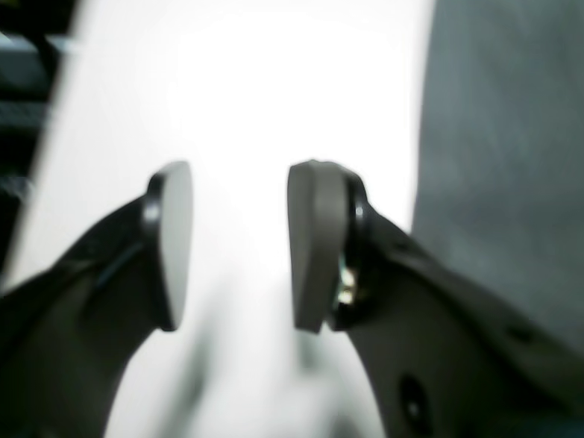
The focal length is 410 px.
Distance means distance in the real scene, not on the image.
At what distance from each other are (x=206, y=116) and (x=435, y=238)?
0.463 ft

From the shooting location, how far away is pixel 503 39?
0.711ft

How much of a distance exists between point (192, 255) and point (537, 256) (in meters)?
0.163

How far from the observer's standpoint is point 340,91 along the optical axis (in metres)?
0.225

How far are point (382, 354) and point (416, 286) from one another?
22 millimetres

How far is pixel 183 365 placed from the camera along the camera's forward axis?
0.202 metres

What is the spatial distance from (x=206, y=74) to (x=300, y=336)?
0.161 meters

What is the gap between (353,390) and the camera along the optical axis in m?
0.186

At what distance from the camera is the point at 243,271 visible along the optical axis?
0.209 metres

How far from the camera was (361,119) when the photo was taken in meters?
0.219

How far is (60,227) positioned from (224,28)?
0.159 metres

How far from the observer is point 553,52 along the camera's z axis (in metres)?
0.211

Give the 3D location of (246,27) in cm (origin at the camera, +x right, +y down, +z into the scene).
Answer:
(-2.8, -11.8, 24.6)

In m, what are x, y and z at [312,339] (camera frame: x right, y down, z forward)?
(0.009, 0.057, 0.195)

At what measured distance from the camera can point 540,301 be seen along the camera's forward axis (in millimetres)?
184

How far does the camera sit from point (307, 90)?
0.747 feet

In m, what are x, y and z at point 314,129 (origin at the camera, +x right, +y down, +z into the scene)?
(0.011, -0.049, 0.222)
